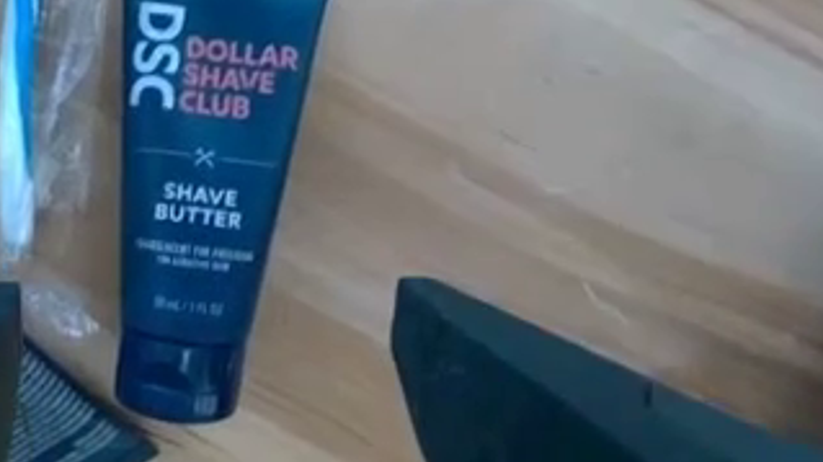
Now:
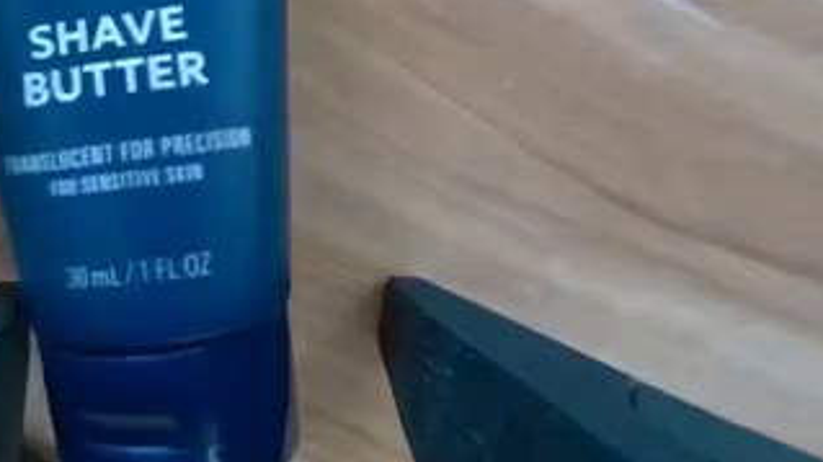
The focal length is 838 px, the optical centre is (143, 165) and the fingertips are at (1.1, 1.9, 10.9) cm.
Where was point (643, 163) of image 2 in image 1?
[453, 261]
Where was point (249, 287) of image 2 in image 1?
[234, 324]
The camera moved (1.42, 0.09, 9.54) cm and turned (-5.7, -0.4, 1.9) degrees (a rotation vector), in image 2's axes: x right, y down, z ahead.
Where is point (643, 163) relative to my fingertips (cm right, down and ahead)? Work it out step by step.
Same point in image 1: (453, 261)
Lens distortion: small
With the camera's turn undone = (453, 261) rotated by (5.7, 0.4, -1.9) degrees = (459, 167)
Parallax in x = 459 - 643 = -184 px
Pixels from centre = 459 - 143 = 316 px
Depth = (focal length * move right - pixels from centre * move ahead) / parallax = (838 * 1.42 - 316 * 9.54) / (-184) = (1189.96 - 3014.64) / (-184) = -1824.68 / (-184) = 9.9 cm
Right of the camera = (x - centre x) * depth / focal length = (643 - 143) * 9.9 / 838 = 5.9 cm
Down from the camera = (y - centre y) * depth / focal length = (163 - 165) * 9.9 / 838 = 0.0 cm
From the fingertips = (right, down, depth) - fingertips = (5.9, 0.0, 9.9) - (1.1, 1.9, 10.9) = (4.8, -1.9, -1.0) cm
Between the fingers? no
